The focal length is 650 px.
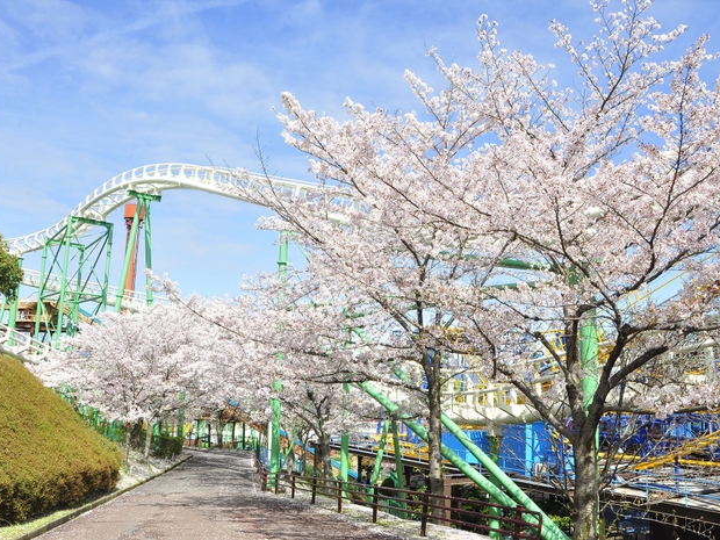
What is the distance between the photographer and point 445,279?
35.7ft

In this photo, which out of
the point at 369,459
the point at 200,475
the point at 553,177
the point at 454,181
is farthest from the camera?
the point at 369,459

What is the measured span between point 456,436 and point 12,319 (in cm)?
3740

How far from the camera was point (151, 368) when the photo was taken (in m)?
26.2

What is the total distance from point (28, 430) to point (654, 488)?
13.0 metres

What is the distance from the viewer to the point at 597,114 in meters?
8.12

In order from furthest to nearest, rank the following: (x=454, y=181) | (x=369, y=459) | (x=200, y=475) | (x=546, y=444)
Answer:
(x=369, y=459)
(x=200, y=475)
(x=546, y=444)
(x=454, y=181)

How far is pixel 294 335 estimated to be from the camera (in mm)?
11312

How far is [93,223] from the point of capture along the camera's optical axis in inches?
1504

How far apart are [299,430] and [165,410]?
6092mm

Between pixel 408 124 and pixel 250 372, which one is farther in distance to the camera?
pixel 250 372

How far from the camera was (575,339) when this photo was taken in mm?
8614

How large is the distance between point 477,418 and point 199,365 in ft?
33.5

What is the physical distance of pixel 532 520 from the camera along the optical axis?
508 inches

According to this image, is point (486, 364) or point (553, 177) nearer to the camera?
point (553, 177)

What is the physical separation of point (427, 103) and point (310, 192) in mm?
2854

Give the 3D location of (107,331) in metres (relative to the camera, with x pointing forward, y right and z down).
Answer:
(26.71, -10.41, 2.54)

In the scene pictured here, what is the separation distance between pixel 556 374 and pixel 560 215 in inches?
168

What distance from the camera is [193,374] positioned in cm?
2603

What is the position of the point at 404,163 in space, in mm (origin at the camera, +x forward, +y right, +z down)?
(9216, 634, -1514)

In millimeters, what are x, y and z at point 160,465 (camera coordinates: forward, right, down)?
(28859, -8862, 8681)

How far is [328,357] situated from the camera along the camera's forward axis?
11371 millimetres
